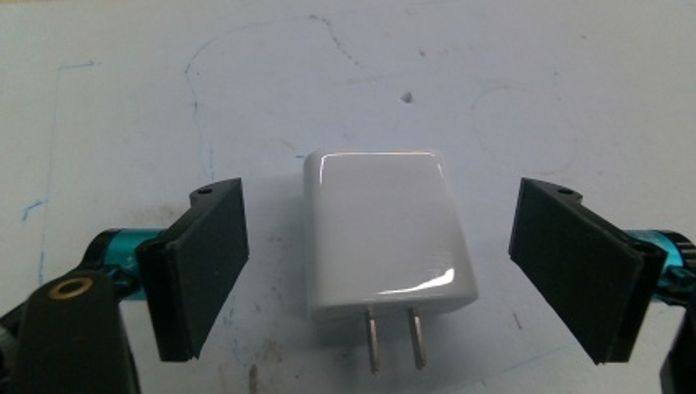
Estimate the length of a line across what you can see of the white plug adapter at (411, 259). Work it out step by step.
True size: about 4.6 cm
Opposite edges: (306, 263), (469, 257)
Apparent size = sqrt((469 - 306)^2 + (263 - 257)^2) = 163 px
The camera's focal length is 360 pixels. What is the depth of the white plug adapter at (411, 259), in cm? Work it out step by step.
Depth = focal length * true size / apparent size = 360 * 4.6 / 163 = 10.2 cm
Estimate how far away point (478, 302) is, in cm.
12.1
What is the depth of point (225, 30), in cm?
17.2
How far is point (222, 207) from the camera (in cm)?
8.9
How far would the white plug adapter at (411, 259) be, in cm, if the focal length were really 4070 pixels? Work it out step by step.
Depth = focal length * true size / apparent size = 4070 * 4.6 / 163 = 114.9 cm
